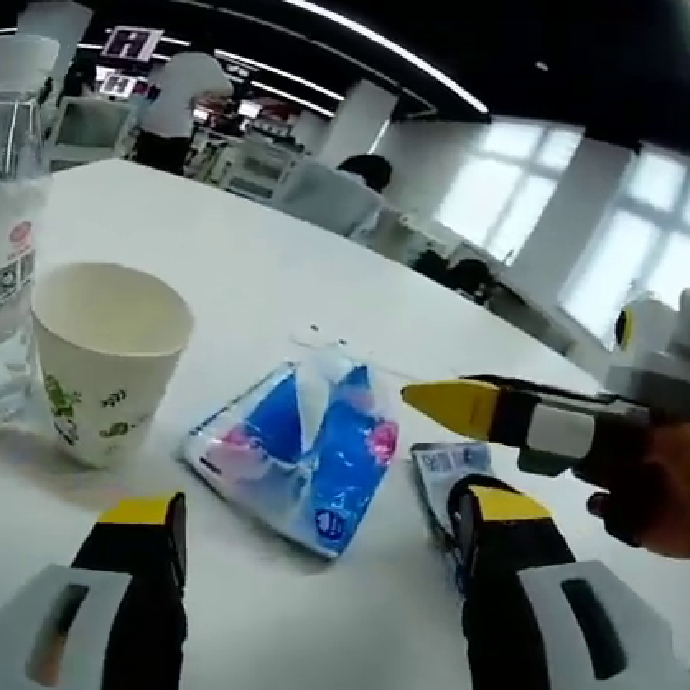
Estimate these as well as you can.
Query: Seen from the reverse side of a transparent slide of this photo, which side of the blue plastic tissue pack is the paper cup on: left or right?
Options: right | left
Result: right
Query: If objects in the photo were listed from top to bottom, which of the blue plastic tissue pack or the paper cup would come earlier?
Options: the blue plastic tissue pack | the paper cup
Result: the paper cup
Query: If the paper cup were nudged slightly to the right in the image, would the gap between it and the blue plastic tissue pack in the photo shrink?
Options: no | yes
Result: yes
